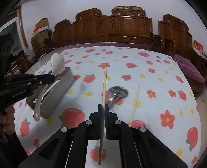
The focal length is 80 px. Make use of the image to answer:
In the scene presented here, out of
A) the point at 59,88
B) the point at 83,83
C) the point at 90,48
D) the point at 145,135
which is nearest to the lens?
the point at 145,135

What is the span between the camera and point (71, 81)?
28.5 centimetres

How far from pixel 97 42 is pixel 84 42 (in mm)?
321

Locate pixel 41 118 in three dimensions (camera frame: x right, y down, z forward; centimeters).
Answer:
(-20.7, 10.6, 19.1)

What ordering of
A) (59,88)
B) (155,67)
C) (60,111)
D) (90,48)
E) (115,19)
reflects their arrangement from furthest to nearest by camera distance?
(115,19) → (90,48) → (155,67) → (59,88) → (60,111)

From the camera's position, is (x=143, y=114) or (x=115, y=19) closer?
(x=143, y=114)

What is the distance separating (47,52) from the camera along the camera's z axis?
138.3cm

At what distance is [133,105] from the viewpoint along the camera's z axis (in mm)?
201

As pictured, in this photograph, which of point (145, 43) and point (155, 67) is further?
point (145, 43)

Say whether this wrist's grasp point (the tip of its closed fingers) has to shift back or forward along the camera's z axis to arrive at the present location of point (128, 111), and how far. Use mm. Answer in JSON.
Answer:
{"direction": "forward", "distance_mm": 64}

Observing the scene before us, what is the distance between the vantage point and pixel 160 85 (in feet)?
0.778

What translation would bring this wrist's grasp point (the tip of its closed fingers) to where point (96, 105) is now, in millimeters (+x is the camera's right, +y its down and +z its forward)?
(-18, 15, 87)

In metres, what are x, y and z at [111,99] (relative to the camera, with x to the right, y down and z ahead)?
(0.023, 0.033, 0.216)

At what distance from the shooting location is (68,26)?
1159 millimetres

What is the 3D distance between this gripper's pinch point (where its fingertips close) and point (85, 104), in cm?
10.8

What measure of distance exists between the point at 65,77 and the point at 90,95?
106 mm

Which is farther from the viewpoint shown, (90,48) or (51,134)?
(90,48)

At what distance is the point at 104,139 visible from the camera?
0.148 m

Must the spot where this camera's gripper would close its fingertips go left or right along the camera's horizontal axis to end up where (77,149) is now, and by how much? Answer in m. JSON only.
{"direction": "left", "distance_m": 0.020}

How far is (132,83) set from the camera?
0.260m

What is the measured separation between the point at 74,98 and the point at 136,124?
19.7 cm

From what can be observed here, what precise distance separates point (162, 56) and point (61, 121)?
65.2 centimetres

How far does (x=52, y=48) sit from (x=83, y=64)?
1.882 meters

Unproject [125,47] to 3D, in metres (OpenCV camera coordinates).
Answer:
(0.166, -0.303, 0.538)

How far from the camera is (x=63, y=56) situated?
0.566 metres

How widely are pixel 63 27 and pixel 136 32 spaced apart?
4.806 ft

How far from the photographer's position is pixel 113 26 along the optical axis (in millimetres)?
950
